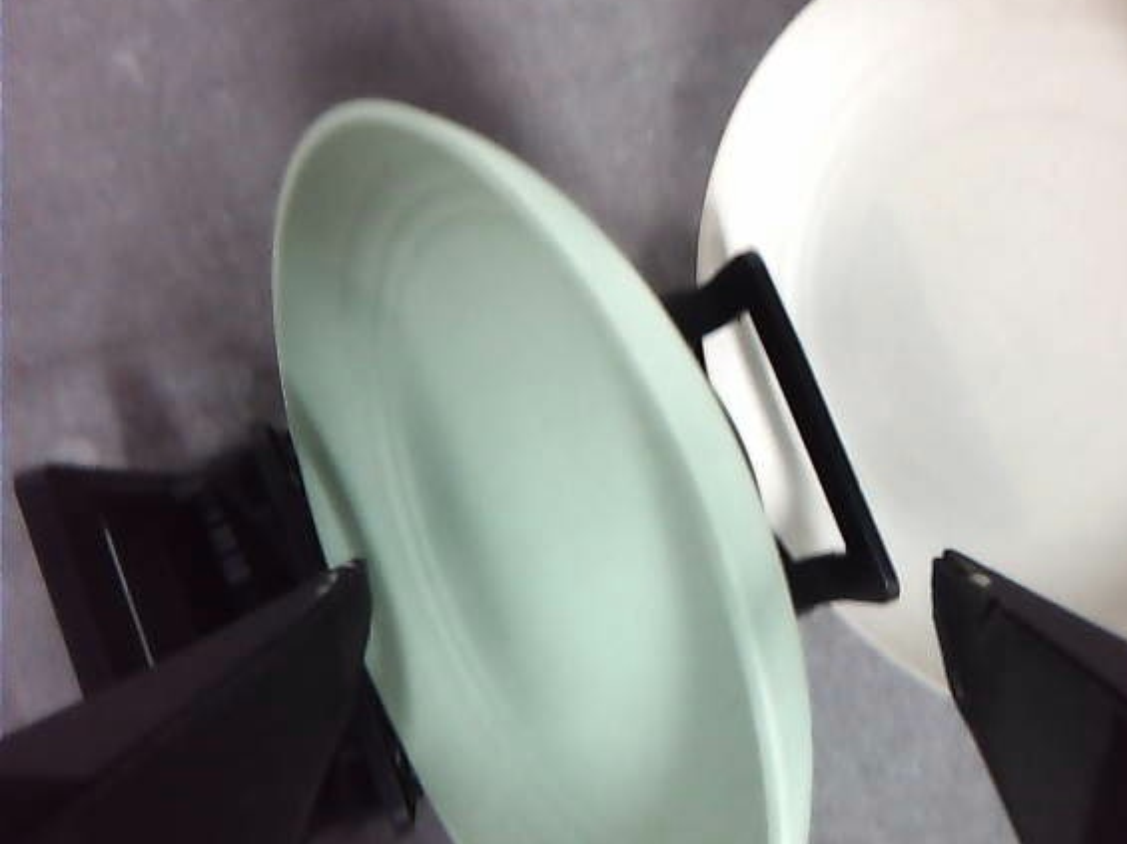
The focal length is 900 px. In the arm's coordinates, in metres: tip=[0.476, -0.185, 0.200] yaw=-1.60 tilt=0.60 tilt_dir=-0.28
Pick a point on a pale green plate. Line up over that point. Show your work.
Pale green plate: pixel (511, 435)
Going straight down, the gripper lands at: (603, 593)
Gap right in the picture ≈ -0.020 m
Gap up in the picture ≈ 0.034 m
Picture right, in the arm's axes = (cos(yaw), sin(yaw)) = (cos(-1.60), sin(-1.60)) = (-0.029, -1.000)
Picture up, in the arm's axes = (-sin(yaw), cos(yaw)) = (1.000, -0.029)
Move = gap right * picture right + gap up * picture up = -0.020 * (-0.029, -1.000) + 0.034 * (1.000, -0.029) = (0.035, 0.019) m
Target = tip + move = (0.476, -0.185) + (0.035, 0.019) = (0.511, -0.166) m
Length of the move = sqrt(0.035^2 + 0.019^2) = 0.040 m
Lined up before the move (within 0.02 m)? 0.040 >= 0.02, so no
